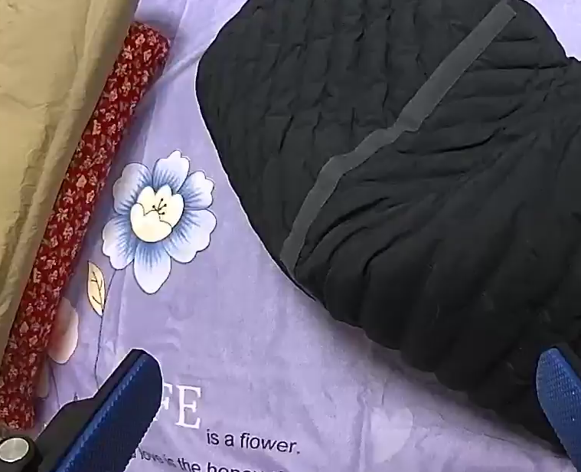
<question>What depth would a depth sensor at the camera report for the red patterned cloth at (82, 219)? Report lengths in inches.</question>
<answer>19.0</answer>
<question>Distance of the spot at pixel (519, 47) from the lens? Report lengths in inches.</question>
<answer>12.2</answer>
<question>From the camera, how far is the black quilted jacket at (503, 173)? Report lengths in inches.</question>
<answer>6.8</answer>
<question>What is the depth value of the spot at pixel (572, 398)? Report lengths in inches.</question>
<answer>3.5</answer>
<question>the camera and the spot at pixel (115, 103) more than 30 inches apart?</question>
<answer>No.</answer>
